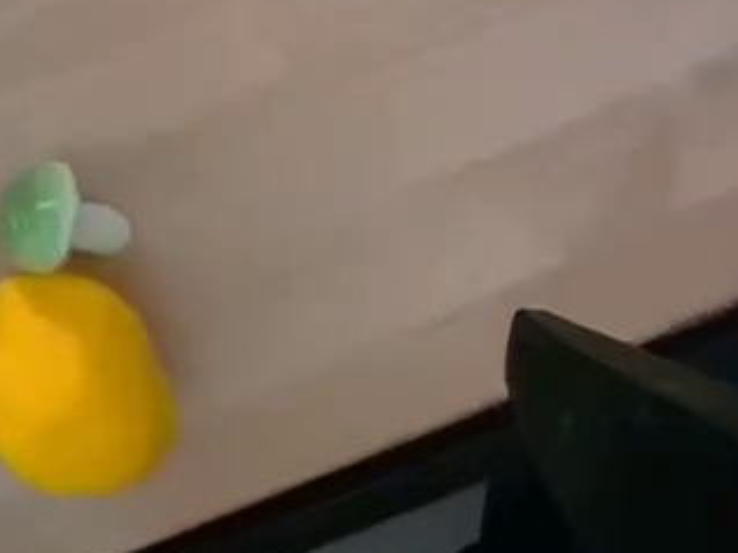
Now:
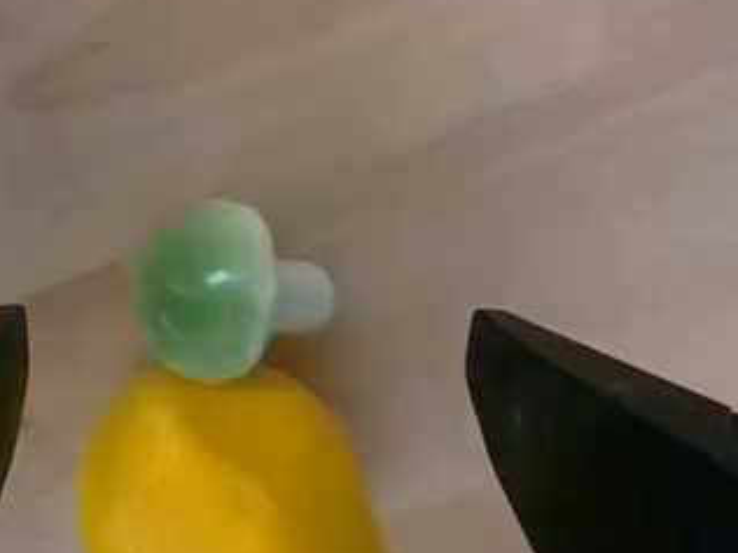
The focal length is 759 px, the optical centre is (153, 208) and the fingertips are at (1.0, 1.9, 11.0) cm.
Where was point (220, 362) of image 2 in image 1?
[47, 254]
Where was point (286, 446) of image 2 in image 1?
[92, 318]
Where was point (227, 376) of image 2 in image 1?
[48, 269]
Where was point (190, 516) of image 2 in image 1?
[32, 352]
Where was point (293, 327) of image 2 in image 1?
[97, 248]
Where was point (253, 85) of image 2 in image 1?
[71, 85]
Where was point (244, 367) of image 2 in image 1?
[62, 258]
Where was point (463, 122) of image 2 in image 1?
[206, 108]
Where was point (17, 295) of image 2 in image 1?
out of view
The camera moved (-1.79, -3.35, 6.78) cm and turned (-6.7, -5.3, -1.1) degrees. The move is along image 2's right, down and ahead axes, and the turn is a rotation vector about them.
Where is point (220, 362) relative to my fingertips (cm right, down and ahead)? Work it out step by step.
Match in image 1: (47, 254)
Lens distortion: small
Corrected for the turn = (47, 254) rotated by (6.7, 5.3, 1.1) degrees = (118, 164)
Disparity in y = 164 - 362 = -198 px
Pixels from centre = 164 - 208 = -44 px
Depth = (focal length × move down - pixels from centre × move ahead) / disparity = (759 × (-3.35) - (-44) × 6.78) / (-198) = (-2542.65 - (-298.32)) / (-198) = -2244.33 / (-198) = 11.3 cm
Right of the camera = (x - centre x) × depth / focal length = (220 - 153) × 11.3 / 759 = 1.0 cm
Down from the camera = (y - centre y) × depth / focal length = (362 - 208) × 11.3 / 759 = 2.3 cm
Offset = (right, down, depth) - fingertips = (1.0, 2.3, 11.3) - (1.0, 1.9, 11.0) = (0.0, 0.4, 0.3) cm
Between the fingers? yes
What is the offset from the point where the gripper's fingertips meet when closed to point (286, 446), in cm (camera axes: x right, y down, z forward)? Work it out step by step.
Match in image 1: (92, 318)
Lens distortion: small
Corrected for the turn = (92, 318) rotated by (6.7, 5.3, 1.1) degrees = (161, 228)
Disparity in y = 228 - 446 = -218 px
Pixels from centre = 228 - 208 = 20 px
Depth = (focal length × move down - pixels from centre × move ahead) / disparity = (759 × (-3.35) - 20 × 6.78) / (-218) = (-2542.65 - 135.6) / (-218) = -2678.25 / (-218) = 12.3 cm
Right of the camera = (x - centre x) × depth / focal length = (286 - 153) × 12.3 / 759 = 2.2 cm
Down from the camera = (y - centre y) × depth / focal length = (446 - 208) × 12.3 / 759 = 3.9 cm
Offset = (right, down, depth) - fingertips = (2.2, 3.9, 12.3) - (1.0, 1.9, 11.0) = (1.2, 2.0, 1.3) cm
Between the fingers? no
